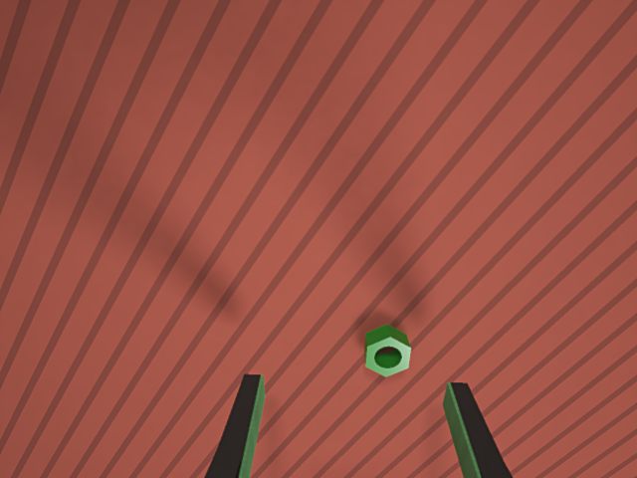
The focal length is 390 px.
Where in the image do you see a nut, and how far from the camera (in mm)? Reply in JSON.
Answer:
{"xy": [390, 358], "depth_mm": 151}

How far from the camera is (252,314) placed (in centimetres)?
14.9

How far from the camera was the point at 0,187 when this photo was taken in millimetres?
132

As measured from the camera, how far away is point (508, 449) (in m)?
0.17

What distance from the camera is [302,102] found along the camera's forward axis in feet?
0.39

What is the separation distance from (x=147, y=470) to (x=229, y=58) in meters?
0.19

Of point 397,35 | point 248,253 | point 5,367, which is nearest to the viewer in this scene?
point 397,35

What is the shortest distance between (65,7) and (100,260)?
0.08 metres

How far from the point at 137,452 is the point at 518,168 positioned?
20.0 cm

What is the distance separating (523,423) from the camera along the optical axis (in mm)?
167

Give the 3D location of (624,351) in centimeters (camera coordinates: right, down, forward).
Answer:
(11.9, 4.4, 15.1)

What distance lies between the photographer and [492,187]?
0.419 ft

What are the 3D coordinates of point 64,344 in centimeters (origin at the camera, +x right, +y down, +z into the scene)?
(-10.3, 4.3, 15.7)

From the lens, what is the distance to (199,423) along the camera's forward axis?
172mm

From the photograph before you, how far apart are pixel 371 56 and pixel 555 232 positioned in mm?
86

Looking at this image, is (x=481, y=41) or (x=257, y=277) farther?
(x=257, y=277)

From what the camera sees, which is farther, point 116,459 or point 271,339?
point 116,459

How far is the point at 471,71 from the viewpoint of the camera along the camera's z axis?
115 millimetres
